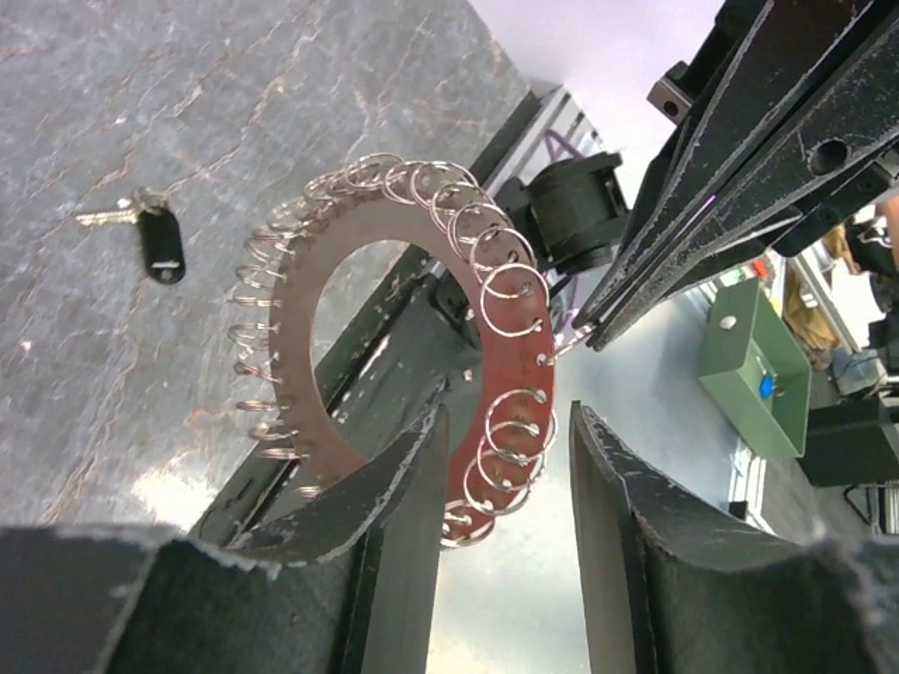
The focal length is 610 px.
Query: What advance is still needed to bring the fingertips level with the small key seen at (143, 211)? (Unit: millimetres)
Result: 208 mm
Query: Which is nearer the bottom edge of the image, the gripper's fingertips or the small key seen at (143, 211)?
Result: The gripper's fingertips
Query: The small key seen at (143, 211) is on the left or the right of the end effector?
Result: Left
